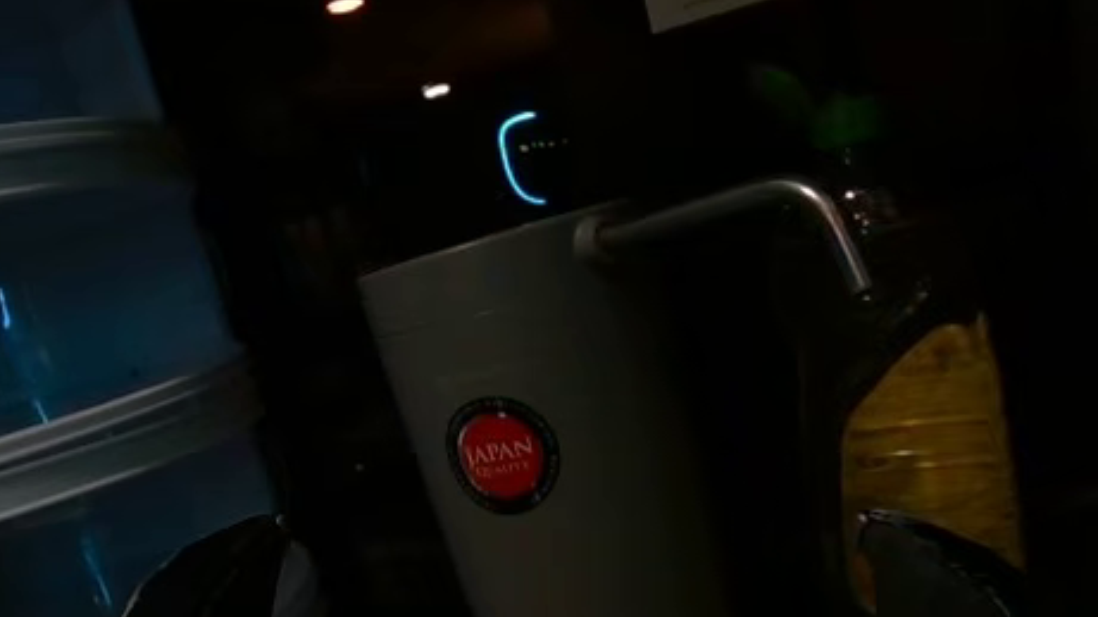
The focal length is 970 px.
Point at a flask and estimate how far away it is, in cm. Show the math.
Location: (568, 513)
Opposite edges: (452, 554), (697, 468)
Apparent size = √((697 - 452)² + (554 - 468)²) = 260 px
True size ≈ 10.4 cm
Depth = focal length × true size / apparent size = 970 × 10.4 / 260 = 38.8 cm
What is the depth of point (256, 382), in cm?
40.1
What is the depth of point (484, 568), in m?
0.384
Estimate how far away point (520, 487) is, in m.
0.362
